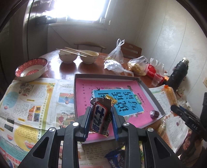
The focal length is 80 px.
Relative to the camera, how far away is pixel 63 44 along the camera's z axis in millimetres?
1011

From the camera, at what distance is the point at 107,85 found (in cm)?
31.2

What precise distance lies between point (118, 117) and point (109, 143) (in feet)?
0.407

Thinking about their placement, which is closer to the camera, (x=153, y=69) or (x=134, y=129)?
(x=134, y=129)

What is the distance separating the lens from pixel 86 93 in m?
0.254

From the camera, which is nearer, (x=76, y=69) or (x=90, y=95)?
(x=90, y=95)

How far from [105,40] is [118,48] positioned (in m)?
0.857

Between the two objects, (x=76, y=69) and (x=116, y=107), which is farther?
(x=76, y=69)

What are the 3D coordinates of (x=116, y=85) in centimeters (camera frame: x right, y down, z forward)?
(5.9, -1.2, 32.5)

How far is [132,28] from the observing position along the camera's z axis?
104.7 centimetres

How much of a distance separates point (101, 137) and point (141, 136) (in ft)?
0.407

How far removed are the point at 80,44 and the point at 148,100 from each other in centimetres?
119.9

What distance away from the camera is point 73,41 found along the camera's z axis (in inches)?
40.69

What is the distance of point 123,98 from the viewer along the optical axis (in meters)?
0.279

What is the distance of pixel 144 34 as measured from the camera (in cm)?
99.8

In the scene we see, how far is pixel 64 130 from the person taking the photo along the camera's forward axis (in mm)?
69

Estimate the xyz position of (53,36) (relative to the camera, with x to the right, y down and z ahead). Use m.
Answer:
(-0.732, -0.792, 0.851)
